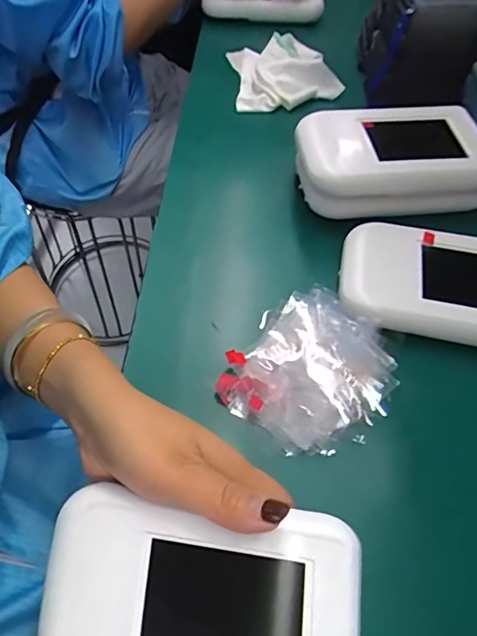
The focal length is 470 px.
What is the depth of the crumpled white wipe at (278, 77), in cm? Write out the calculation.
Edge pixels: (239, 86), (345, 86)
Real size ≈ 12.0 cm
Apparent size = 345 - 239 = 106 px
Distance = focal length * real size / apparent size = 470 * 12.0 / 106 = 53.2 cm
